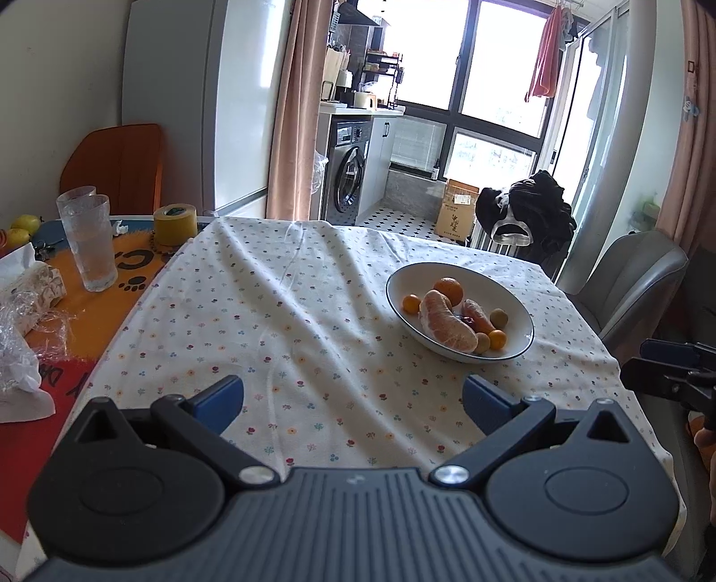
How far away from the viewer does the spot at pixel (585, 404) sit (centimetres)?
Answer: 34.2 cm.
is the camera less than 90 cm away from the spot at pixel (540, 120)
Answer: No.
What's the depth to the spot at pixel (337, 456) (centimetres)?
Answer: 26.4 cm.
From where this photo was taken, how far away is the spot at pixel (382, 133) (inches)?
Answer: 92.2 in.
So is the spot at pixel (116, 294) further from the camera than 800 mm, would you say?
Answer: No.
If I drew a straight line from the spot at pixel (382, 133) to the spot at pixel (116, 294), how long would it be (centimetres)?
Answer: 239.5 cm.
